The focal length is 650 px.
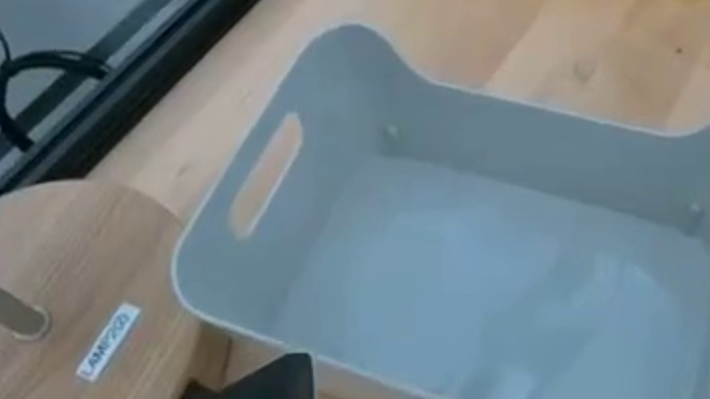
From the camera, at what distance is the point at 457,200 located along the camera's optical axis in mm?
308

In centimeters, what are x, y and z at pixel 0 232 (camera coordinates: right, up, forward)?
(-15.1, -1.5, 30.2)

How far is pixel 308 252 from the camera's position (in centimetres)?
29.9

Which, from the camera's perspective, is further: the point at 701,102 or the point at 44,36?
the point at 44,36

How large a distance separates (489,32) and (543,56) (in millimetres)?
36

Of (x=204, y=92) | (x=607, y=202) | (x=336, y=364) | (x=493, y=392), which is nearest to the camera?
(x=336, y=364)

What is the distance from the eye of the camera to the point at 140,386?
0.25 meters

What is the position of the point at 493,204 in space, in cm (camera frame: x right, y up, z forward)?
(6.6, -0.2, 30.3)

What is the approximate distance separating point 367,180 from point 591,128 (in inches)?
4.40

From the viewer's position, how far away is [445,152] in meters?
0.31

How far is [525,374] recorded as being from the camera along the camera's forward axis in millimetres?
254

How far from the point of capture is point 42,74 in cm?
151.5

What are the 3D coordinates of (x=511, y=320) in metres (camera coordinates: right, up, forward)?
(0.067, -0.052, 0.269)

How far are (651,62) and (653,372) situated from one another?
17.8 cm

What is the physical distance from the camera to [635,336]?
0.832ft

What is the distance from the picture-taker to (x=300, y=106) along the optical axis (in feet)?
0.91

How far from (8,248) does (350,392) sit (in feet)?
0.53

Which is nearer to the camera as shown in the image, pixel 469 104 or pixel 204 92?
pixel 469 104

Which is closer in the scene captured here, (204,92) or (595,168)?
(595,168)

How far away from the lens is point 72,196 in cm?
30.7

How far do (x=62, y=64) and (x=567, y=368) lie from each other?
130.6 centimetres

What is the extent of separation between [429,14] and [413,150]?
0.362 ft

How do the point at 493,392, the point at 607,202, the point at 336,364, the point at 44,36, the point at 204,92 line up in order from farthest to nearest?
the point at 44,36 → the point at 204,92 → the point at 607,202 → the point at 493,392 → the point at 336,364
